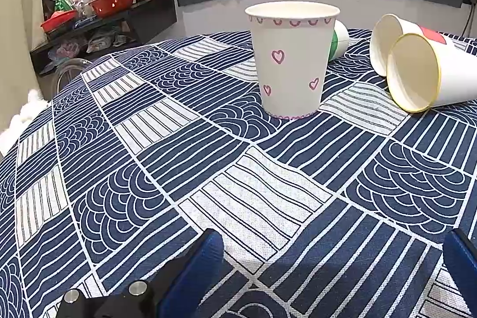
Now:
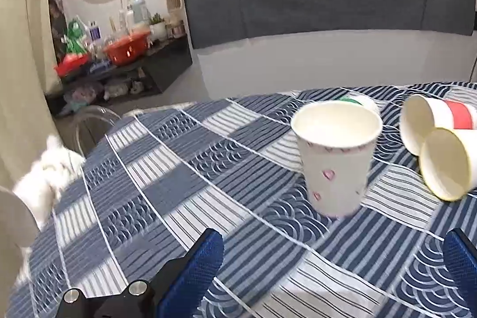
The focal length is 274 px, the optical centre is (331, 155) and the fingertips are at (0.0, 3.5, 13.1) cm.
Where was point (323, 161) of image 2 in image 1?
[272, 39]
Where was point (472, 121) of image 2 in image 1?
[446, 42]
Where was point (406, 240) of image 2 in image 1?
[365, 144]
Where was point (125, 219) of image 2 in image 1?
[79, 131]
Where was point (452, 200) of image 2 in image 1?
[420, 112]
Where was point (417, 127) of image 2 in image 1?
[385, 45]
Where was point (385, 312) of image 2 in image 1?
[332, 215]
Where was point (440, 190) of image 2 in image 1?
[406, 102]
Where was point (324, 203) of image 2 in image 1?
[275, 98]
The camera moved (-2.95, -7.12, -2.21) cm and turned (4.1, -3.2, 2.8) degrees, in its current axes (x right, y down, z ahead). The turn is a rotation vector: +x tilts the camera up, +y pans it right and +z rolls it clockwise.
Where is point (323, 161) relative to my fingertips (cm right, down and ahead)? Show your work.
In image 1: (272, 39)
Lens distortion: too large to triangulate
Depth ≈ 20.7 cm
Right of the camera = (x − centre x) × depth ÷ focal length = (323 − 331) × 20.7 ÷ 274 = -0.6 cm
Down from the camera = (y − centre y) × depth ÷ focal length = (161 − 155) × 20.7 ÷ 274 = 0.5 cm
From the fingertips = (right, down, depth) − fingertips = (-0.6, 0.5, 20.7) − (0.0, 3.5, 13.1) = (-0.6, -3.0, 7.6) cm
Would the fingertips close on that exact spot? no
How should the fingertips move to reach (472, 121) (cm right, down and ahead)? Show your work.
In image 1: (446, 42)
Lens distortion: too large to triangulate
Depth ≈ 31.2 cm
Right of the camera ≈ 17.8 cm
Down from the camera ≈ -4.4 cm
From the fingertips = (right, down, depth) − fingertips = (17.8, -4.4, 31.2) − (0.0, 3.5, 13.1) = (17.8, -7.9, 18.1) cm
Would the fingertips close on that exact spot? no
